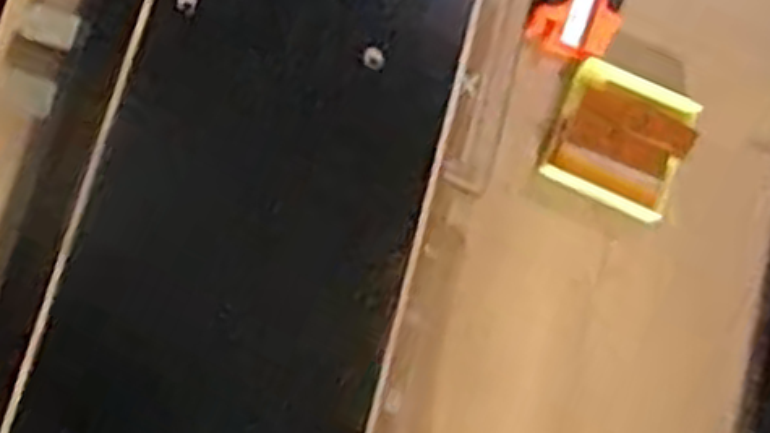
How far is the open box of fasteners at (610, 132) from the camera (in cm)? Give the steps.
Edge pixels: (553, 111), (683, 165)
Actual size: about 7.1 cm
Apparent size = sqrt((683 - 553)^2 + (165 - 111)^2) = 141 px
Focal length: about 1110 px
Distance = focal length * actual size / apparent size = 1110 * 7.1 / 141 = 55.9 cm
